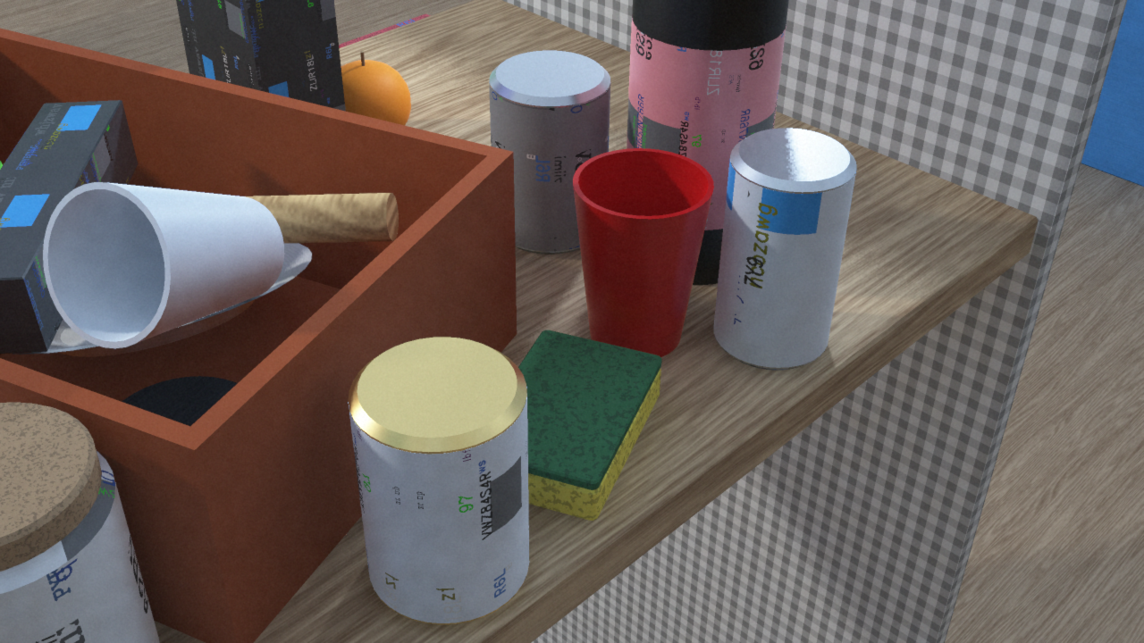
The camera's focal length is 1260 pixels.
The distance of the sponge located at <584, 418> from the can located at <549, 138> is about 7.8 inches.
The estimated depth of the can located at <549, 138> from the camera is 29.5 inches.
The sponge located at <584, 418> has a depth from the camera of 24.8 inches.
